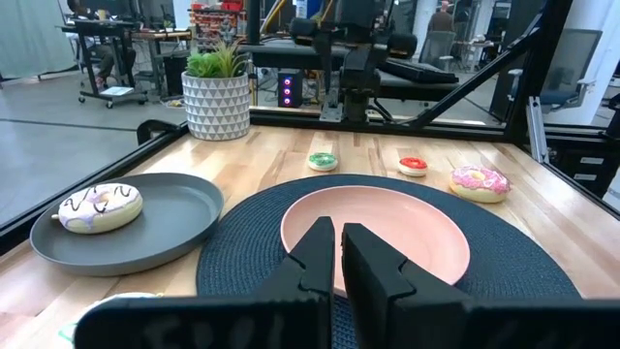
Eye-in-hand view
Input: Should someone who says the donut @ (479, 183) appears left of the gripper in the wrist camera view be corrected?
a) yes
b) no
Output: a) yes
Input: To push the donut off the farther of the photo's left and right edges, which side of it do I poke, right or left?
a) right
b) left
Output: a) right
